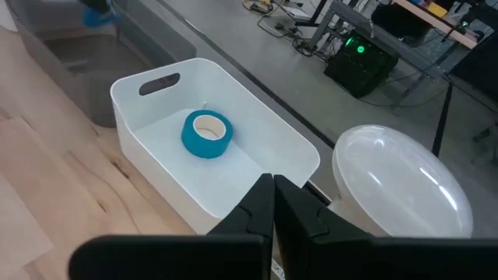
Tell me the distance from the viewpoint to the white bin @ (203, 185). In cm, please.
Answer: 29.5
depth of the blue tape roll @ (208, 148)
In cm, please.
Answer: 30.8
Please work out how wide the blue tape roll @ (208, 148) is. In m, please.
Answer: 0.059
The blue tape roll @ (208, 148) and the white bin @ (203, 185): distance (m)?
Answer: 0.045
